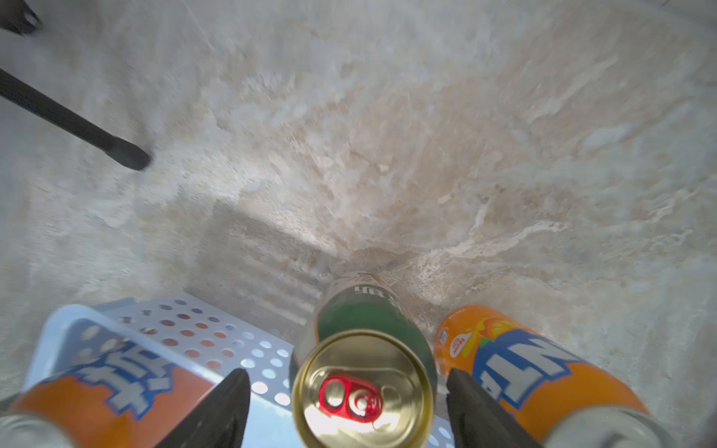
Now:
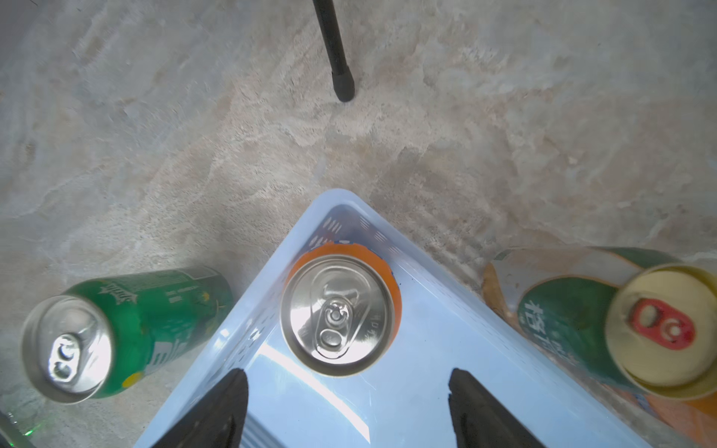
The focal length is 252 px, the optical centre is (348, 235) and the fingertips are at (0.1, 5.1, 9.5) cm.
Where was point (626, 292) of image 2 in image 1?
[308, 371]
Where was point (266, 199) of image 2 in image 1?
[94, 292]
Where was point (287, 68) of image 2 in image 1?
[77, 149]
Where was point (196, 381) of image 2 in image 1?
out of view
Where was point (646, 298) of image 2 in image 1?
[334, 372]
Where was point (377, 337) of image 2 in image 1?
out of view
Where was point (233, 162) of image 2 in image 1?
[50, 262]
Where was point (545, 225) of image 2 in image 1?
[374, 241]
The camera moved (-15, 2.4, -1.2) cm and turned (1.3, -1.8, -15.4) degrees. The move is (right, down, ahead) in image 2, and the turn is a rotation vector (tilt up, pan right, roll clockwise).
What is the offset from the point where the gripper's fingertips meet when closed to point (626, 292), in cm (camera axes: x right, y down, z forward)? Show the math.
Match in image 1: (308, 371)
Lens distortion: small
With the camera's turn undone = (308, 371) rotated by (-1.3, 1.8, 15.4) degrees = (280, 363)
Shift in x = 280 - 626 = -346 px
Pixels from centre = 280 - 348 = -68 px
Depth = (focal length * move right - pixels from centre * move ahead) / shift = (252 * (-15) - (-68) * (-1.2)) / (-346) = (-3780 - 81.6) / (-346) = -3861.6 / (-346) = 11.2 cm
Right of the camera: about 12.4 cm
Down from the camera: about 2.3 cm
Offset = (right, down, depth) - fingertips = (12.4, 2.3, 11.2) - (0.1, 5.1, 9.5) = (12.3, -2.8, 1.7) cm
Is that point where the fingertips would close? no
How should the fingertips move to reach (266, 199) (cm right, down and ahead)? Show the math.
Match in image 1: (94, 292)
Lens distortion: small
With the camera's turn undone = (94, 292) rotated by (-1.3, 1.8, 15.4) degrees = (102, 229)
Shift in x = 102 - 266 = -164 px
Pixels from centre = 102 - 348 = -246 px
Depth = (focal length * move right - pixels from centre * move ahead) / shift = (252 * (-15) - (-246) * (-1.2)) / (-164) = (-3780 - 295.2) / (-164) = -4075.2 / (-164) = 24.8 cm
Right of the camera: about -8.1 cm
Down from the camera: about -3.3 cm
Offset = (right, down, depth) - fingertips = (-8.1, -3.3, 24.8) - (0.1, 5.1, 9.5) = (-8.2, -8.4, 15.3) cm
Is that point where the fingertips would close? no
